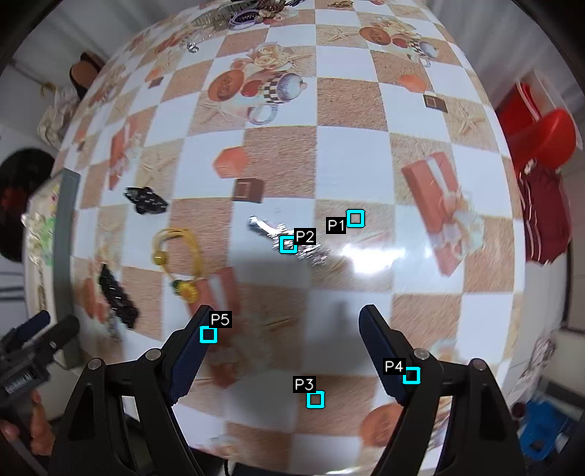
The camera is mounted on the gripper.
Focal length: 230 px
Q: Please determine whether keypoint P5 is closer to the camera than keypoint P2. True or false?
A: true
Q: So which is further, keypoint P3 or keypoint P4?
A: keypoint P3
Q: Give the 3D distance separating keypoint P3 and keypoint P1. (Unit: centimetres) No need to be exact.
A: 15
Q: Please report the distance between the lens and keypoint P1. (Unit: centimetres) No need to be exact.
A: 16
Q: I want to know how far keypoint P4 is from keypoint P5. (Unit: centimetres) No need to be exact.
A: 9
